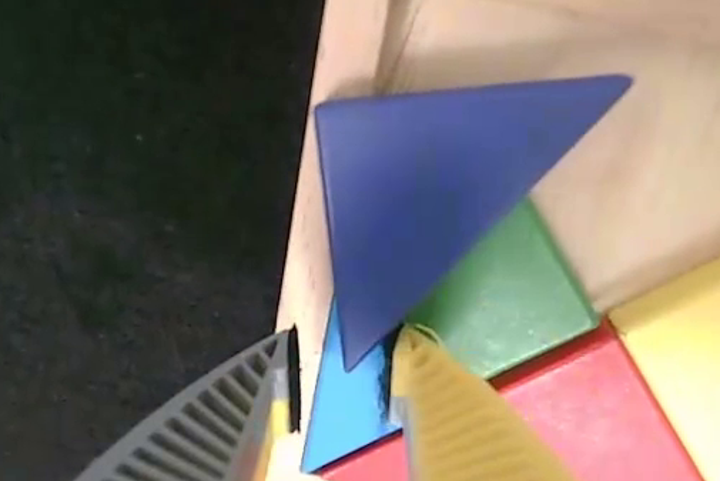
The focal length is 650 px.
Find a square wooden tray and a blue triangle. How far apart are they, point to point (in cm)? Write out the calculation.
Square wooden tray: at (441, 2), depth ≈ 10.4 cm
Blue triangle: at (425, 170), depth ≈ 10.7 cm
Gap in the image plane ≈ 2.6 cm
Depth gap = 10.7 - 10.4 = 0.3 cm
Straight-line distance = √(gap in the image plane² + depth gap²) = √(2.6² + 0.3²) = 2.6 cm
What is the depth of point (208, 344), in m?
0.135
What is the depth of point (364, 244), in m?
0.112
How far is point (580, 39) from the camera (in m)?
0.104
